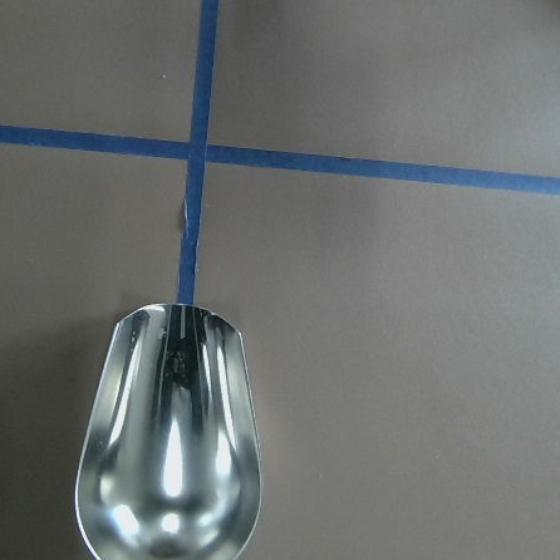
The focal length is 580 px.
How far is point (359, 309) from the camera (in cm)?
34.8
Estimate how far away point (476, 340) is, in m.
0.353
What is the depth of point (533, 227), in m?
0.354
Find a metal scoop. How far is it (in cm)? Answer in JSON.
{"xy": [168, 496], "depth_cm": 31.5}
